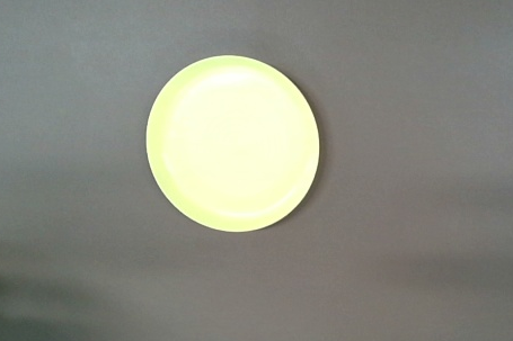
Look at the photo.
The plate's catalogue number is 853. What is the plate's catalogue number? 853
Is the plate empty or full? Empty
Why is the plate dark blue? The plate isn't dark blue; it is pale yellow-green.
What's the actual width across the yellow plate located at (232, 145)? 18.7 cm
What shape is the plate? Round
